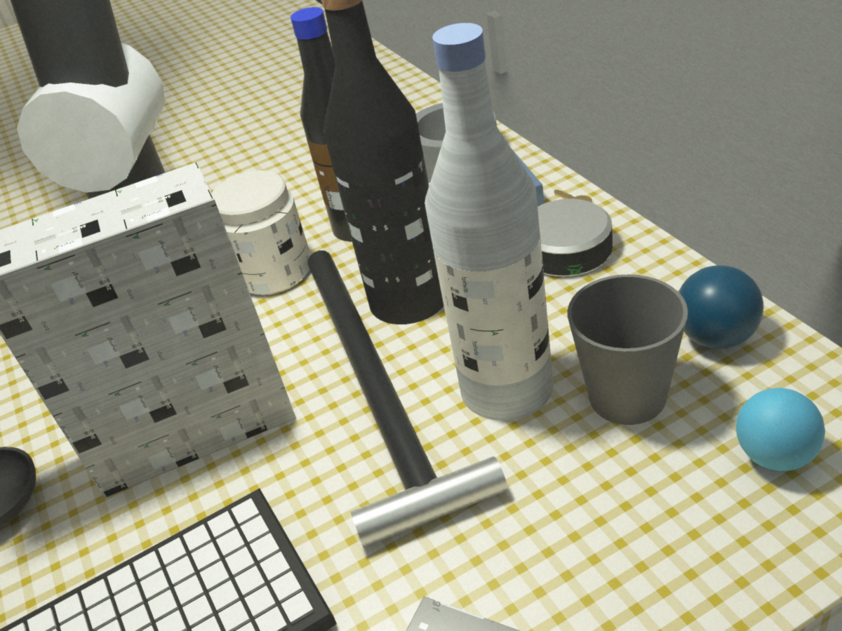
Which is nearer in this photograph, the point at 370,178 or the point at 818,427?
the point at 818,427

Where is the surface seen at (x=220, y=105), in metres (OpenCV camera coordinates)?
(-0.278, -0.292, 1.207)

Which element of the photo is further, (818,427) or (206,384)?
(206,384)

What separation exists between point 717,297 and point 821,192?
1.762 metres

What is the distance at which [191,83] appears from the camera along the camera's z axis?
1282mm

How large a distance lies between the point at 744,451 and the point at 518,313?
18.1cm

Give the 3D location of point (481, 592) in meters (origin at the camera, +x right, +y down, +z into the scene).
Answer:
(0.040, 0.182, 0.573)

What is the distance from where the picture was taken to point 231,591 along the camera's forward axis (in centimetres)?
58.5

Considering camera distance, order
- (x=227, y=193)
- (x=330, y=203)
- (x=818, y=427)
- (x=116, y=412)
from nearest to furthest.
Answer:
(x=818, y=427) < (x=116, y=412) < (x=227, y=193) < (x=330, y=203)

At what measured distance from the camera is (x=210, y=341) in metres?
0.645

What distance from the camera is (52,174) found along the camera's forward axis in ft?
2.807

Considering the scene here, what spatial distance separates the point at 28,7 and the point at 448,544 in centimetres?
58.6

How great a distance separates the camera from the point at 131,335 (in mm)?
615

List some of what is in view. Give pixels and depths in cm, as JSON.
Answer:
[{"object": "bottle", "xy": [487, 243], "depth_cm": 57.2}, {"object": "box", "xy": [139, 329], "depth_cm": 61.5}]

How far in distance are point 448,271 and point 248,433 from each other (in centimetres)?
23.1

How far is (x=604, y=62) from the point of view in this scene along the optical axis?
9.655 feet

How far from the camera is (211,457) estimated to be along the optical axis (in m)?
0.704

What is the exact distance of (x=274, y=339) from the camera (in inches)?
31.66
